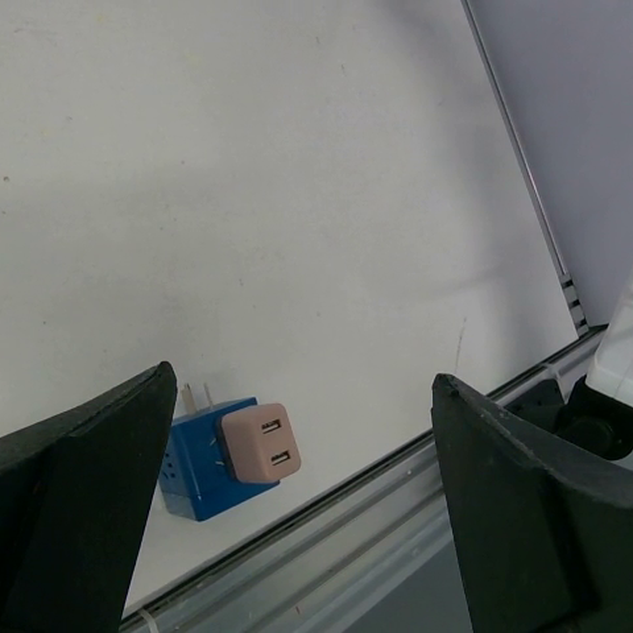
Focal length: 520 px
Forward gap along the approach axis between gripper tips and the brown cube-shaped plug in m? 0.050
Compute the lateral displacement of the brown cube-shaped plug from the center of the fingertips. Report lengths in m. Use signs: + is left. 0.031
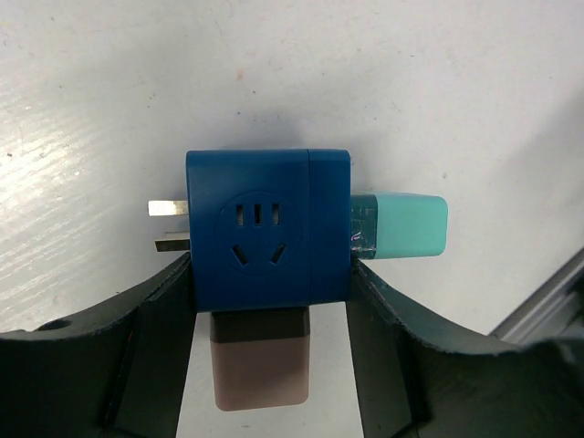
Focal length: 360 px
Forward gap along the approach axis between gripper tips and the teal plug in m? 0.017
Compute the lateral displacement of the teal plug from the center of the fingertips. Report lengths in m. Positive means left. -0.051
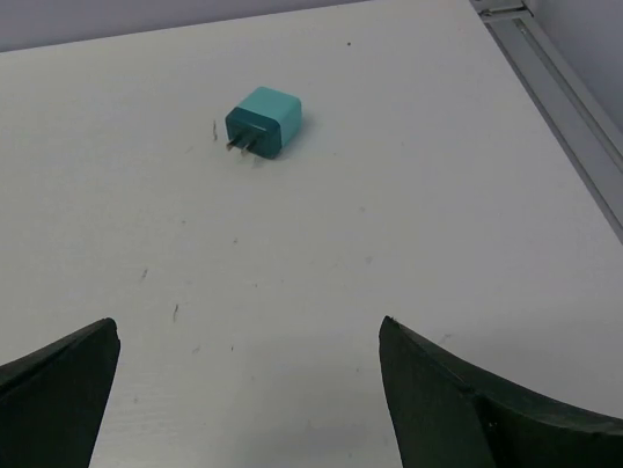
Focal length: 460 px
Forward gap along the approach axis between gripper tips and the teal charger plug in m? 0.212
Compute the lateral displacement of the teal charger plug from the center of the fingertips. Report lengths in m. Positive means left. -0.006
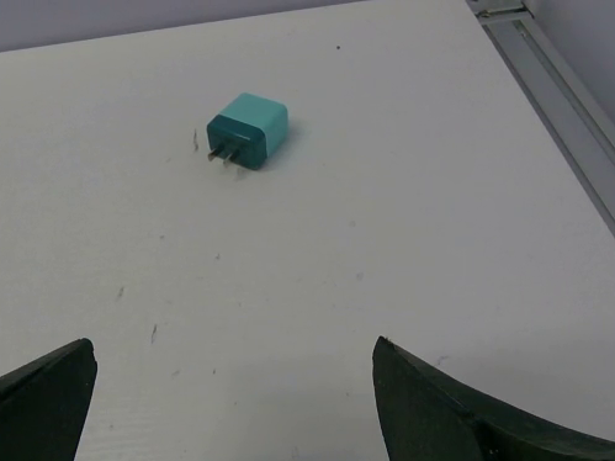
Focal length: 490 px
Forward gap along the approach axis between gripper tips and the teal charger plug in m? 0.211
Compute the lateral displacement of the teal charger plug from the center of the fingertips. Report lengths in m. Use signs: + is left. -0.003
